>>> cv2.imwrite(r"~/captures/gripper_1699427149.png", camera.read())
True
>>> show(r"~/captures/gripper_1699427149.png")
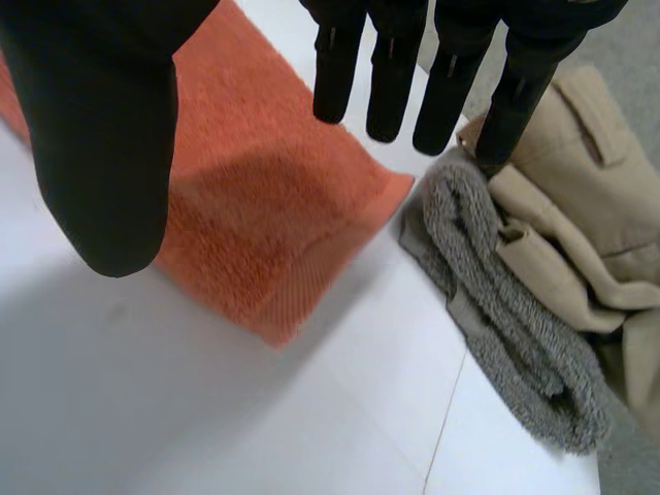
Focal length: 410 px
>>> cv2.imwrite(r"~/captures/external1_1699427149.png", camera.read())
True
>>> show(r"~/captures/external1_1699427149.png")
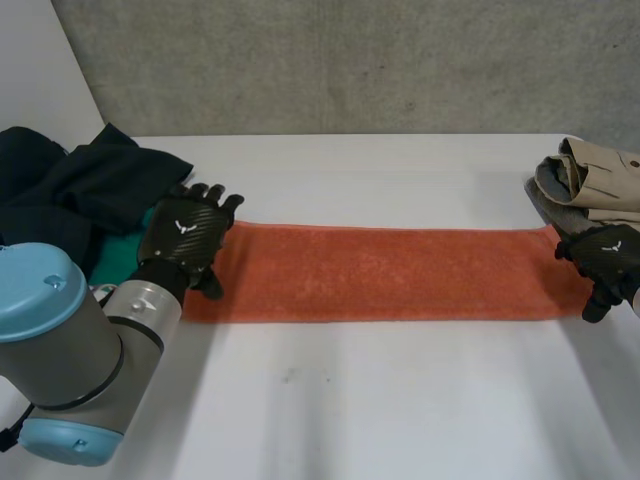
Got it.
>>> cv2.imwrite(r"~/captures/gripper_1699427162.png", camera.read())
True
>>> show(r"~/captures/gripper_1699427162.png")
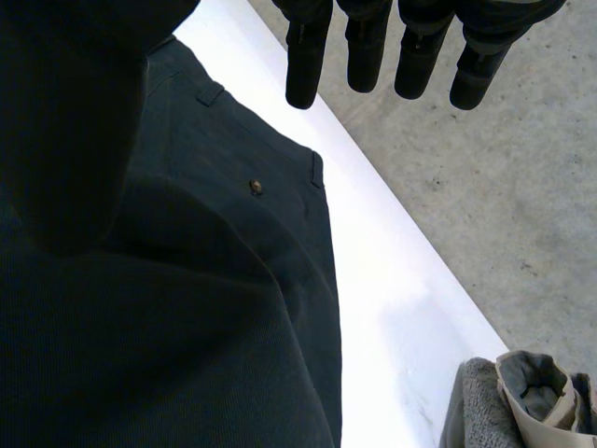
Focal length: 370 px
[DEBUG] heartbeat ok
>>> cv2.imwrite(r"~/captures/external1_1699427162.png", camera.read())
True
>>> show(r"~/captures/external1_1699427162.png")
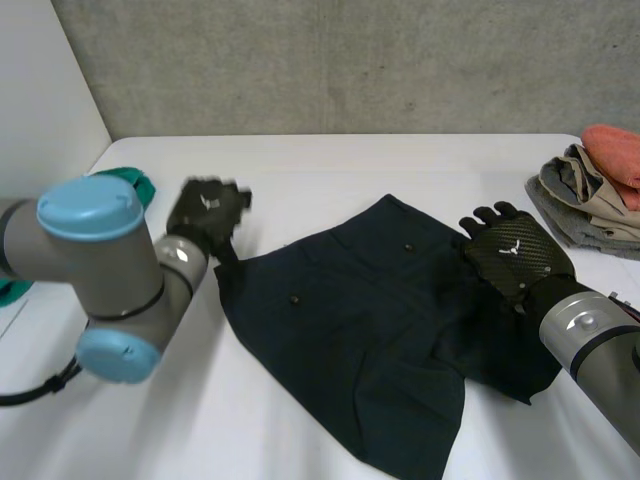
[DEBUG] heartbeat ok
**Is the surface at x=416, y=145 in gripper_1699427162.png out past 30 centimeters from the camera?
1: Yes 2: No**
1

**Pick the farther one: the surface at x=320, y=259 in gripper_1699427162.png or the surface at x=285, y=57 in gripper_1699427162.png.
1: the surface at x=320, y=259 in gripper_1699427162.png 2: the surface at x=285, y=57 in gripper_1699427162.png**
2

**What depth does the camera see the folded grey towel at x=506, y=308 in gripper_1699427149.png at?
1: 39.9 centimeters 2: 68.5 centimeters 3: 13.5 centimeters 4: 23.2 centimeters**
4

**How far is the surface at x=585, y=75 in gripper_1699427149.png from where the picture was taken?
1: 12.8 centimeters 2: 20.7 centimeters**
2

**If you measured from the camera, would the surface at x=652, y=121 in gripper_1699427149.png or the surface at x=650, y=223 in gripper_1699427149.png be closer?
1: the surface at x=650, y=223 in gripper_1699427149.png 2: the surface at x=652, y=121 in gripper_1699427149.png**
1

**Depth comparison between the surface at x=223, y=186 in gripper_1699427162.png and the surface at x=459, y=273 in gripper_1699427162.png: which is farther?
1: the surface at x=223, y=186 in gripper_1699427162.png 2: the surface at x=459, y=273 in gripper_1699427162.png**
2

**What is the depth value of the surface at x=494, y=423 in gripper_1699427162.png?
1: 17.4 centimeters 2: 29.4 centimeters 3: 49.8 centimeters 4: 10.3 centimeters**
2

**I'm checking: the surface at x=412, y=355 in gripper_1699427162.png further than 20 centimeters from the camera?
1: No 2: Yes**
2

